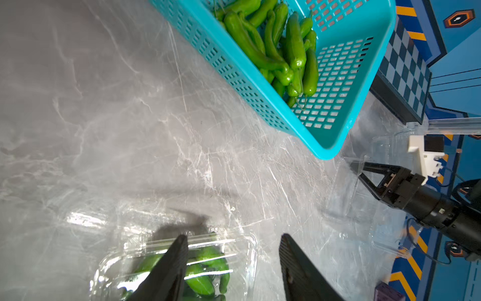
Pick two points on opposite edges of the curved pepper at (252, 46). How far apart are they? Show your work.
Physical span ≈ 8.8 cm
Edges: (224, 18), (276, 70)
Span in the image = sqrt((276 - 224)^2 + (70 - 18)^2) = 74 px
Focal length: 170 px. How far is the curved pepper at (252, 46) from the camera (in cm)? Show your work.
Depth = focal length * physical span / span in the image = 170 * 8.8 / 74 = 20.2 cm
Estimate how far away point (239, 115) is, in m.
0.259
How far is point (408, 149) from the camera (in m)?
0.333
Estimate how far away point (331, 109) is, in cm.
24.0
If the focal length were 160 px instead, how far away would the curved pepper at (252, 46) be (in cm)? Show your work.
Depth = focal length * physical span / span in the image = 160 * 8.8 / 74 = 19.0 cm
